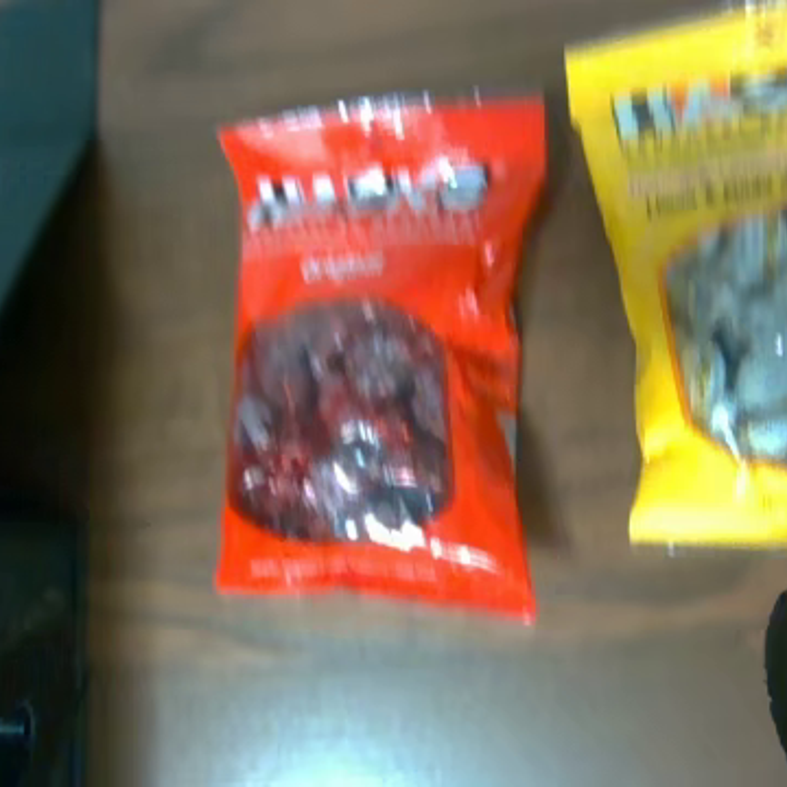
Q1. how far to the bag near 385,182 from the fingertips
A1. Approx. 178 millimetres.

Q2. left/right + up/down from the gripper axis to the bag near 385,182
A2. Left by 10 millimetres; up by 36 millimetres.

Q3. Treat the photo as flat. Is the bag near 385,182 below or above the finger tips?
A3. Above.

